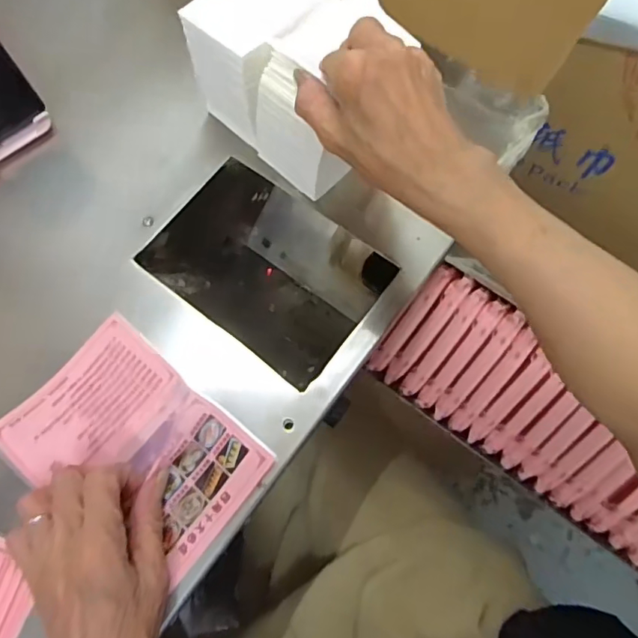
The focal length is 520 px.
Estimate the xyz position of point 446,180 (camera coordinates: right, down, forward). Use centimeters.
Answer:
(7.1, -7.9, 29.6)

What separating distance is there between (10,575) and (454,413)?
35.1 cm

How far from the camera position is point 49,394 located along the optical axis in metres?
0.37

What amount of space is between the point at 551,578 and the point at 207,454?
796mm

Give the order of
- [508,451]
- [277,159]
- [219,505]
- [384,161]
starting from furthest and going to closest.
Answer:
1. [508,451]
2. [277,159]
3. [219,505]
4. [384,161]

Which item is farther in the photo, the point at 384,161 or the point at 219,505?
the point at 219,505

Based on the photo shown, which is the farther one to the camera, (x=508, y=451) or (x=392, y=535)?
(x=392, y=535)

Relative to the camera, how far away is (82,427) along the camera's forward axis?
14.42 inches

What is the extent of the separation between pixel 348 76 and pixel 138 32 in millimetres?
333

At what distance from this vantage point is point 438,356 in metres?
0.47

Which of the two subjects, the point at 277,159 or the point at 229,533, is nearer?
the point at 229,533

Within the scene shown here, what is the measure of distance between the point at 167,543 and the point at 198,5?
37.0 centimetres

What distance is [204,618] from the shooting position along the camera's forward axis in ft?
3.20

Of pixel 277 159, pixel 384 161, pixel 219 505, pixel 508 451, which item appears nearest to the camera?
pixel 384 161

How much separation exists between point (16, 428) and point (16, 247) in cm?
20.6

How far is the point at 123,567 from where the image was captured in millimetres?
299

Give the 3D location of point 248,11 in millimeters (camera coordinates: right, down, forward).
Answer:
(-50, -221, 354)

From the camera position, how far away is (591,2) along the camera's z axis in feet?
1.15

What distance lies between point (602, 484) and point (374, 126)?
0.34 metres

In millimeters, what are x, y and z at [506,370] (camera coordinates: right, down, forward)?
(151, 40, 450)

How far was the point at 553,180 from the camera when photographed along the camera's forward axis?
2.060ft

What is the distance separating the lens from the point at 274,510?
652 millimetres

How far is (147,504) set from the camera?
1.100 ft
